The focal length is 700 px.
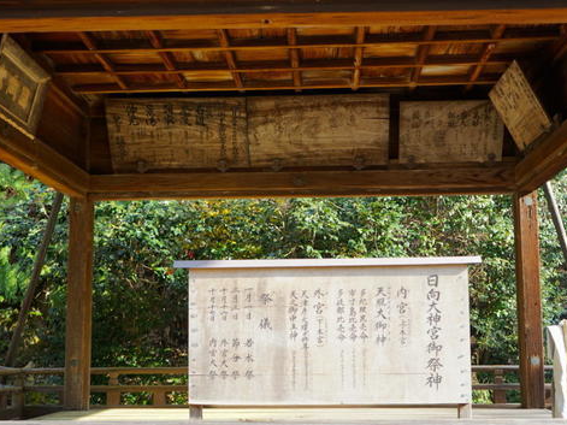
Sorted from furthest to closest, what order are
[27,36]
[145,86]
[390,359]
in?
[145,86] > [27,36] > [390,359]

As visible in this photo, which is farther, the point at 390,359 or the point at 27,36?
the point at 27,36

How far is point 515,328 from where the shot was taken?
13.6m

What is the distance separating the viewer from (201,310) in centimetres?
429

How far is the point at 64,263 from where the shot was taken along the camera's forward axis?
12523 mm

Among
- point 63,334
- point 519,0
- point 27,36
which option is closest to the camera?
point 519,0

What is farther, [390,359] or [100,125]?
[100,125]

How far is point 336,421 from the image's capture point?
140 inches

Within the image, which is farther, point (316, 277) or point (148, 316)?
point (148, 316)

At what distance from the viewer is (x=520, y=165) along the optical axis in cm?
794

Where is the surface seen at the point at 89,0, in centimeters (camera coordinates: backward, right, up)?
(-350, -95, 104)

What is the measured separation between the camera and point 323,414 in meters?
8.29

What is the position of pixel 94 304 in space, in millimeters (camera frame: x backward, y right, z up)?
(-12323, -3308, -1604)

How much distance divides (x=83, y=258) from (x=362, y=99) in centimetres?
382

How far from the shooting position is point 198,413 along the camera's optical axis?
4.37 m

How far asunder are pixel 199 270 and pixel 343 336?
98 centimetres

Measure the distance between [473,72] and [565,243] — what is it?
8.01ft

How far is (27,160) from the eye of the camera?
6.84 meters

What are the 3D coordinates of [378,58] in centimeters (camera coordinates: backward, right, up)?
(-701, 94, 152)

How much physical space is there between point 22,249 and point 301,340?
9599mm

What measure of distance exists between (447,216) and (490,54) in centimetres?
680

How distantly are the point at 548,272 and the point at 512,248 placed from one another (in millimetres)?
1276

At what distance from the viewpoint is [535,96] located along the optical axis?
6995 millimetres
